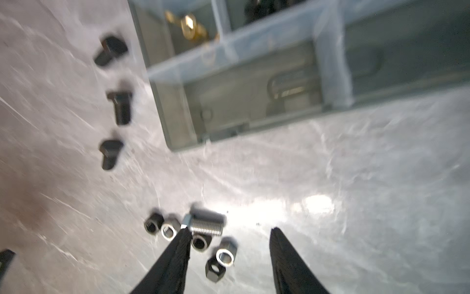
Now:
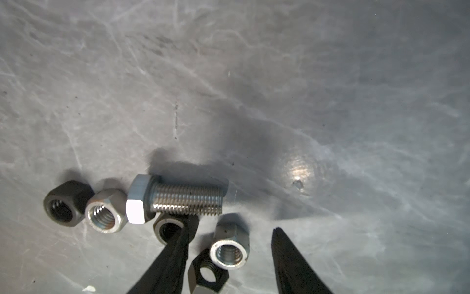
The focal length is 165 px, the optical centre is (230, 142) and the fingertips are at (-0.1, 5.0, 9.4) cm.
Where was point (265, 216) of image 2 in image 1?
[244, 239]
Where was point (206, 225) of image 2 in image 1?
[215, 241]
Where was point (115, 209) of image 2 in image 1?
[174, 229]
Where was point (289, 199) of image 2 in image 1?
[255, 231]
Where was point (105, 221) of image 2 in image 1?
[168, 234]
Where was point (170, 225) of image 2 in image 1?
[198, 239]
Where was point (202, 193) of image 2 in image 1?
[213, 224]
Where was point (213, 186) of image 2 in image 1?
[219, 221]
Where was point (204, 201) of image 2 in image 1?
[214, 228]
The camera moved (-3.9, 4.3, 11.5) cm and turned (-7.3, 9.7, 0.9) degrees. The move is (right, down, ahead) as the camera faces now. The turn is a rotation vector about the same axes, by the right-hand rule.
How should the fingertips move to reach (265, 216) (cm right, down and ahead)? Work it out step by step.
Match in image 1: (244, 239)
Lens distortion: small
With the camera's turn undone = (244, 239) rotated by (7.3, -9.7, -0.9) degrees = (217, 212)
Disparity in x = 217 - 265 = -48 px
Pixels from centre = 217 - 230 = -13 px
Depth = (focal length × move right - pixels from centre × move ahead) / disparity = (165 × (-3.9) - (-13) × 11.5) / (-48) = (-643.5 - (-149.5)) / (-48) = -494 / (-48) = 10.3 cm
Right of the camera ≈ 2.2 cm
Down from the camera ≈ 4.3 cm
From the fingertips = (right, down, depth) - fingertips = (2.2, 4.3, 10.3) - (-0.1, 5.0, 9.4) = (2.3, -0.7, 0.9) cm
Between the fingers? maybe
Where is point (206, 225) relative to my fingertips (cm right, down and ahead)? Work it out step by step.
Match in image 1: (215, 241)
Lens distortion: small, but non-square pixels can throw off triangulation
Depth ≈ 11.2 cm
Right of the camera ≈ -1.6 cm
Down from the camera ≈ 5.2 cm
From the fingertips = (right, down, depth) - fingertips = (-1.6, 5.2, 11.2) - (-0.1, 5.0, 9.4) = (-1.5, 0.2, 1.8) cm
Between the fingers? no
